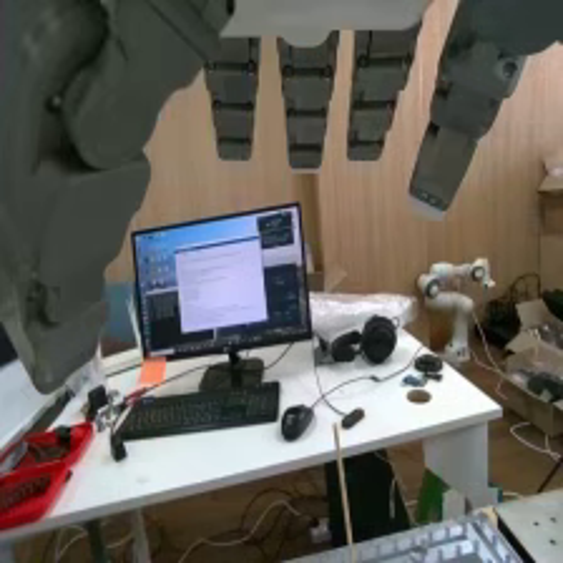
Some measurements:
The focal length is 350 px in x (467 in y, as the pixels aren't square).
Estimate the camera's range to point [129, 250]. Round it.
269 cm.
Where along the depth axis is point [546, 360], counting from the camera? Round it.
198 cm.
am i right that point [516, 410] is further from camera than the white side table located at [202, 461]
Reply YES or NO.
YES.
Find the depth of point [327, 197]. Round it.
262 cm.
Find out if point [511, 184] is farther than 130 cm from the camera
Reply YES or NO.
YES.
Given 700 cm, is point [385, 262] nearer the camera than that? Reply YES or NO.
YES.
